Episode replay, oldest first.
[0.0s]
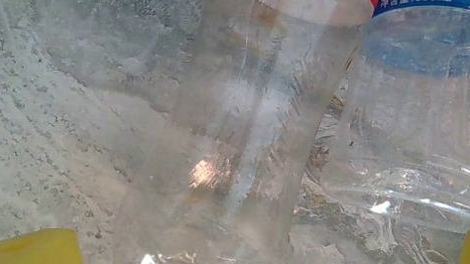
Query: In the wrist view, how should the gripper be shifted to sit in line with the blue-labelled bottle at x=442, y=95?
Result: 60 millimeters right and 17 millimeters up
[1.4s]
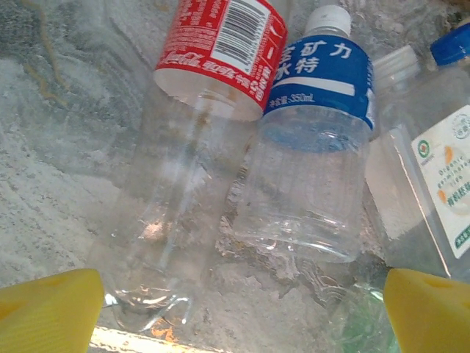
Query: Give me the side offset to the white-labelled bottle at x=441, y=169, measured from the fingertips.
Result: 130 millimeters right
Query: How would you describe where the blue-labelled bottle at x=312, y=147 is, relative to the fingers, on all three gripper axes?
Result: 35 millimeters right, 23 millimeters up and 68 millimeters forward
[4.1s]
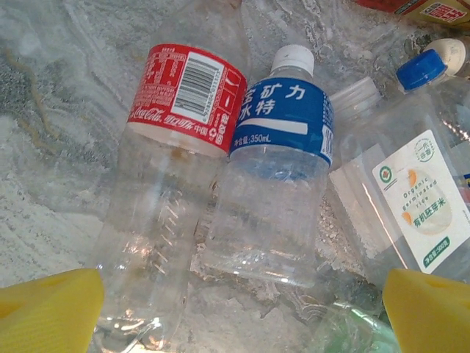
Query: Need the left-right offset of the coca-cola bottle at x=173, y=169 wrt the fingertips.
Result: 49 millimeters left
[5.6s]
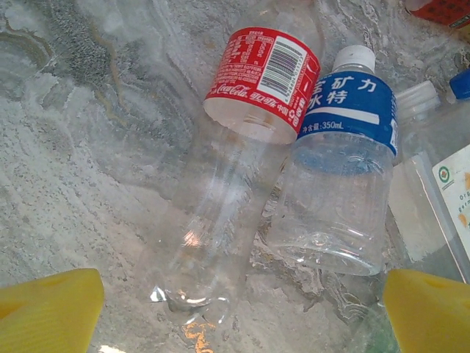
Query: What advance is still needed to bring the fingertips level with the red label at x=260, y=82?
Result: approx. 92 millimeters
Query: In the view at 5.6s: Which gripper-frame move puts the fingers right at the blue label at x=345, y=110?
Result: 61 millimeters right, 33 millimeters up and 104 millimeters forward
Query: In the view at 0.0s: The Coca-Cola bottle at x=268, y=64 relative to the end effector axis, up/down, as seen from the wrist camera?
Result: 11 millimeters up
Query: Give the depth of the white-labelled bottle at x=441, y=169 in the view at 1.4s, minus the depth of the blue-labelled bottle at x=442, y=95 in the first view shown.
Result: 54 millimeters
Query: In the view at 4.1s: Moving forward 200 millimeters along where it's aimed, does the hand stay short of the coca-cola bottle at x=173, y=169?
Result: no
